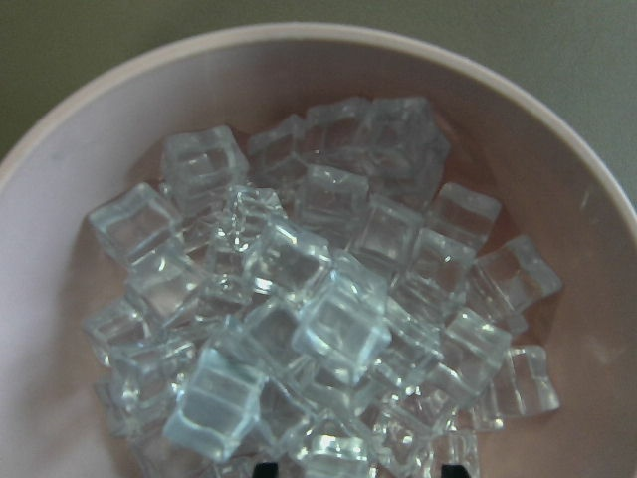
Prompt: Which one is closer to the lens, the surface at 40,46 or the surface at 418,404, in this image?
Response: the surface at 418,404

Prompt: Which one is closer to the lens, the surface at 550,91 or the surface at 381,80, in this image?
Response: the surface at 381,80

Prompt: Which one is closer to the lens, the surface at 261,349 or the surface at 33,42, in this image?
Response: the surface at 261,349

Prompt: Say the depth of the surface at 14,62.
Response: 0.200 metres

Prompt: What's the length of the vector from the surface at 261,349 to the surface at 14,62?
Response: 0.167 metres

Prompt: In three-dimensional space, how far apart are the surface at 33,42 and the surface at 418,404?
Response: 0.219 metres

